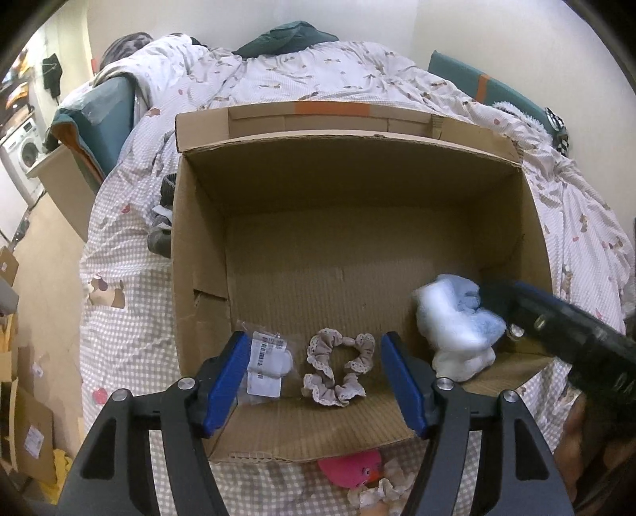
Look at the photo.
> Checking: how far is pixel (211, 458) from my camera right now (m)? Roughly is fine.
0.10 m
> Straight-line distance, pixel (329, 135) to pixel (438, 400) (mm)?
146 mm
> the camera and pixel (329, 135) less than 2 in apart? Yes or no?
No
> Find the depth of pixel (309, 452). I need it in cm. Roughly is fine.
11 cm
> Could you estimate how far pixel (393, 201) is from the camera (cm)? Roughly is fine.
23 cm
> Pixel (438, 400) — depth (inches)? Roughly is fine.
3 in
